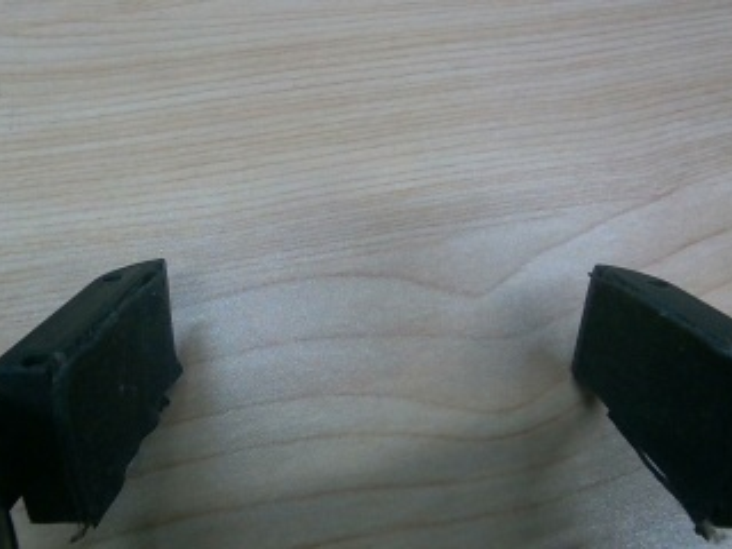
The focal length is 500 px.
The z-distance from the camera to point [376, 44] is 6.1 inches.
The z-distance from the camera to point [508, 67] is 6.2 inches.
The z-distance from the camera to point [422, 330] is 4.8 inches.
